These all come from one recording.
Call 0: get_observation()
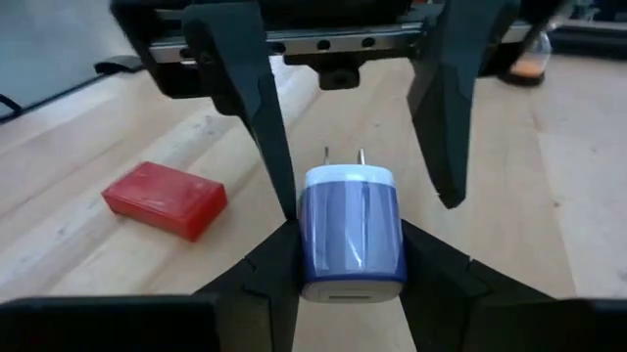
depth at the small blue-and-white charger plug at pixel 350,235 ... 8.4 cm.
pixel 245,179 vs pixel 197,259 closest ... Pixel 197,259.
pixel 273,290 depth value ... 6.3 cm.
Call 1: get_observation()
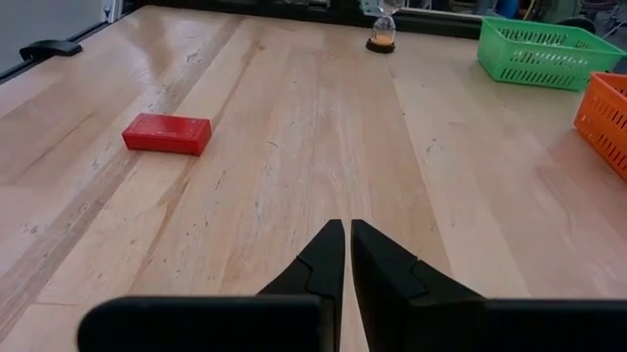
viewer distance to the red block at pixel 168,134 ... 26.0 cm.
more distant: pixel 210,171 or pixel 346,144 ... Pixel 346,144.
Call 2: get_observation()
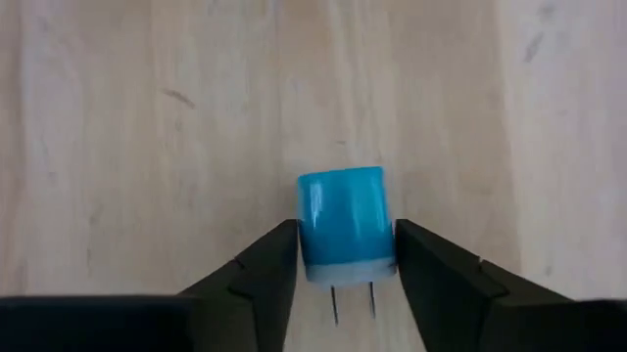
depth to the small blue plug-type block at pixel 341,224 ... 9.4 cm.
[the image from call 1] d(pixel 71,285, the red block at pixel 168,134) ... 12.8 cm.
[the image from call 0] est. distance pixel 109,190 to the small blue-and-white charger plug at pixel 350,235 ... 16.3 cm.
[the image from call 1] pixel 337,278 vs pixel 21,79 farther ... Pixel 21,79.
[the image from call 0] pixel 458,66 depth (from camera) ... 11.8 cm.
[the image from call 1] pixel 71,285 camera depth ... 17.6 cm.
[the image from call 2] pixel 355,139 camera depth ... 12.4 cm.
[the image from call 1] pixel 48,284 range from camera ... 17.5 cm.
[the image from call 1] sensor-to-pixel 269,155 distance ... 27.6 cm.
